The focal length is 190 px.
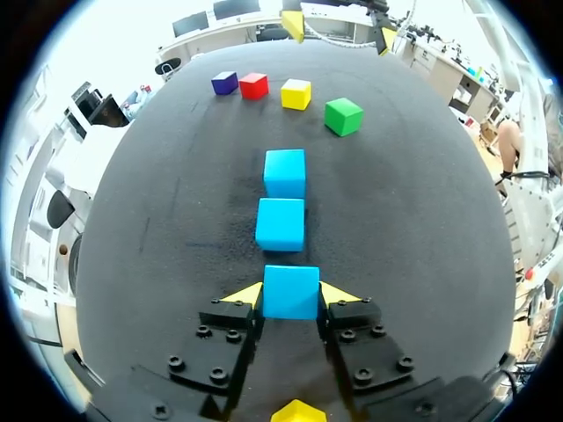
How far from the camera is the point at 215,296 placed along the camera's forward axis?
0.418ft

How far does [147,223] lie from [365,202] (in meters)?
0.220

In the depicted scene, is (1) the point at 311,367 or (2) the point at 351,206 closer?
(1) the point at 311,367

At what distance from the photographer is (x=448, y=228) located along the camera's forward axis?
0.460 feet

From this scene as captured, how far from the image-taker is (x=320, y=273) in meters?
0.134

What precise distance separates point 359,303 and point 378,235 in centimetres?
8.3

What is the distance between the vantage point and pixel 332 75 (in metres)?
0.258

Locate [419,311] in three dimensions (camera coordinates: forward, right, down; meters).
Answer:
(0.113, 0.109, 0.082)

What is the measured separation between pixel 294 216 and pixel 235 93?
244 mm

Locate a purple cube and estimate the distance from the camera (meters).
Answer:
(224,83), 0.220 meters

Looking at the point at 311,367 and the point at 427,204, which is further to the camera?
the point at 427,204

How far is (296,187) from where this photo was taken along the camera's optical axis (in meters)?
0.141

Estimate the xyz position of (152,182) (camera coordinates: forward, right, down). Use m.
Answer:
(0.176, -0.166, -0.040)

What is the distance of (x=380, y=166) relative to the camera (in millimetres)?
171

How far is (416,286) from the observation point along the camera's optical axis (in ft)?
0.401

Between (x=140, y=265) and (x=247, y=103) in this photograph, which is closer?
(x=140, y=265)

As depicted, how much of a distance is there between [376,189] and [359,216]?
3.5 cm

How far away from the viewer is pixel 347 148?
18.1 centimetres
